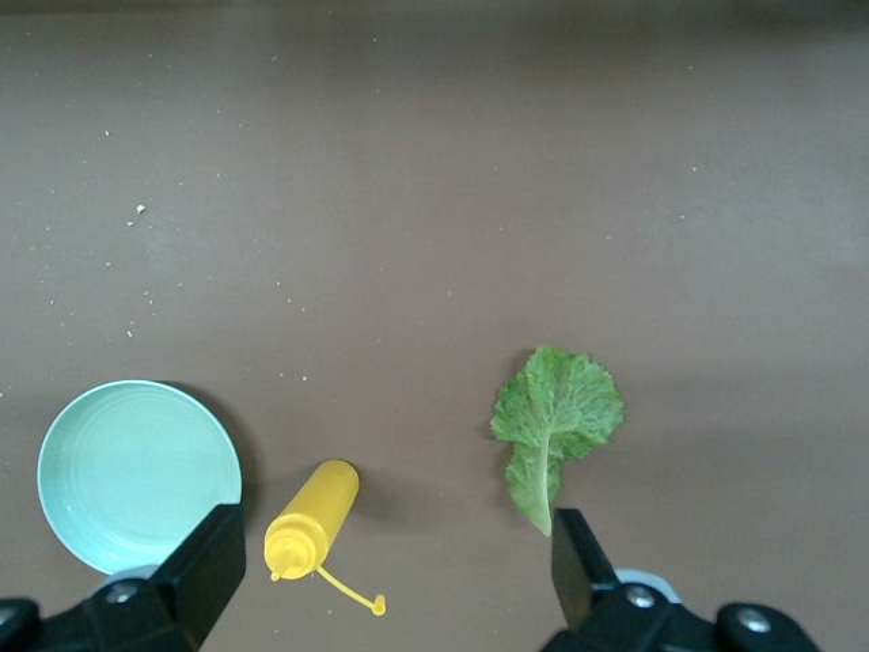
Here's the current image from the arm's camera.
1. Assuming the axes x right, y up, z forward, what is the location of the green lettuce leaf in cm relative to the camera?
11.5, -7.5, 49.5
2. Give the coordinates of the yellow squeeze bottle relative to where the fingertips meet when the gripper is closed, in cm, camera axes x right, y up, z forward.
-8.8, -9.0, 21.2
